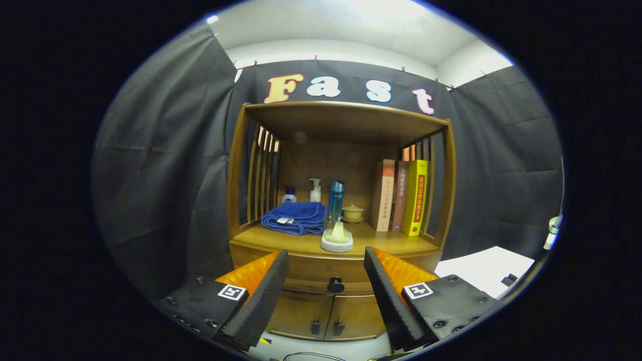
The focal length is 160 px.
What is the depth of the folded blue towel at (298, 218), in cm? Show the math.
Actual span ≈ 20.2 cm
Opposite edges: (261, 218), (325, 218)
Span in pixels = 325 - 261 = 64 px
Distance from the camera = focal length · actual span / span in pixels = 160 · 20.2 / 64 = 50.5 cm
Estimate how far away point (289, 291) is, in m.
0.323
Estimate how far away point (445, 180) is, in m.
0.362
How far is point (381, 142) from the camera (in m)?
0.642
